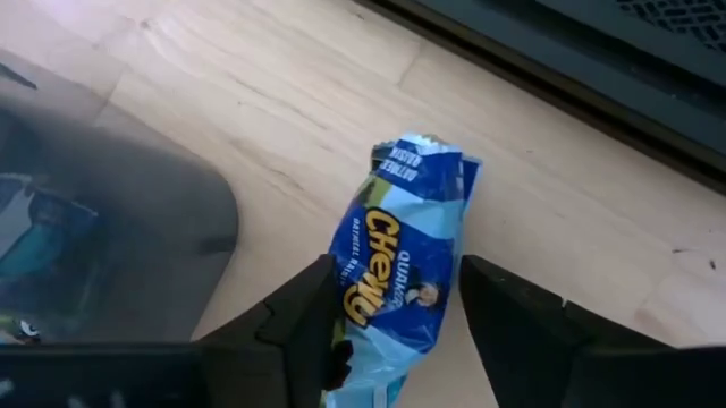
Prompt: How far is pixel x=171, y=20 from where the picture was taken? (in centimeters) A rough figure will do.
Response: 14

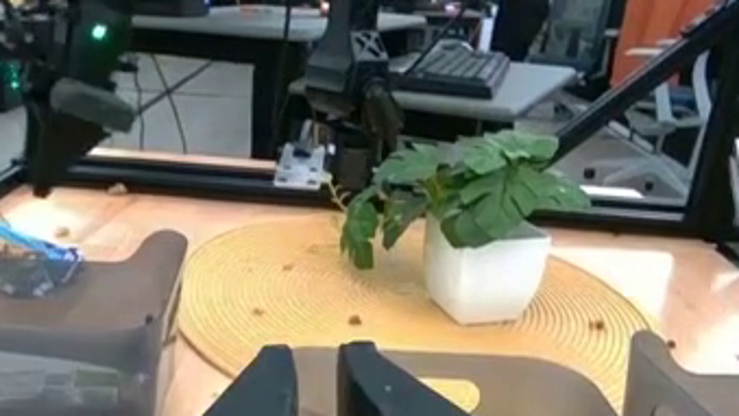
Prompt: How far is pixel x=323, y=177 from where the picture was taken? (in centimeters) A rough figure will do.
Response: 79

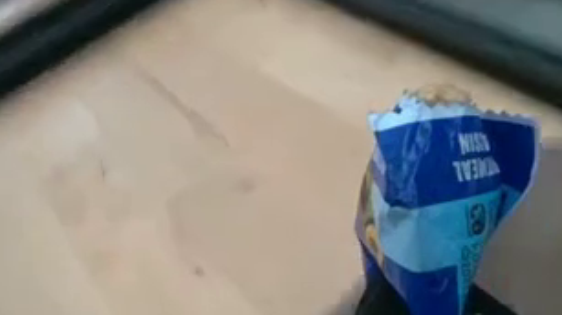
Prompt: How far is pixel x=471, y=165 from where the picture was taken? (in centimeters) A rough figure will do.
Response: 8

